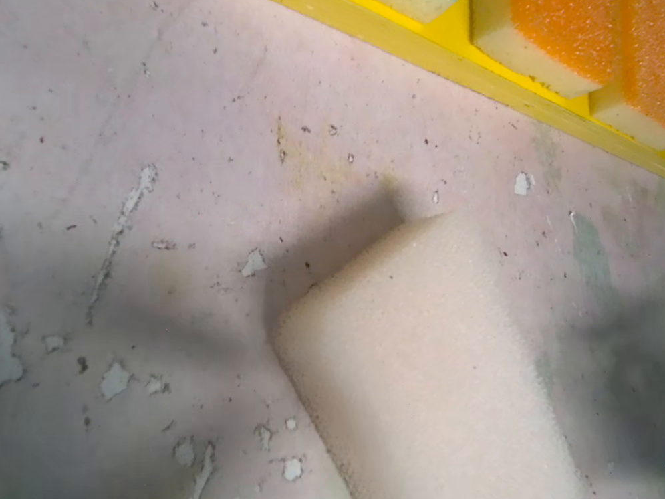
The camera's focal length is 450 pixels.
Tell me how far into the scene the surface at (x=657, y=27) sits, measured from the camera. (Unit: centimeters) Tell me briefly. From the viewpoint of this photo, the surface at (x=657, y=27) is 26 centimeters away.
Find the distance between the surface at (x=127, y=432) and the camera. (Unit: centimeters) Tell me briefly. Measured from the camera, the surface at (x=127, y=432) is 10 centimeters away.
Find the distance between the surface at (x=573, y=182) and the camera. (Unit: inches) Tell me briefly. In camera coordinates, the surface at (x=573, y=182) has a depth of 10 inches.
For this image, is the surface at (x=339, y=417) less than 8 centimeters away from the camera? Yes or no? no
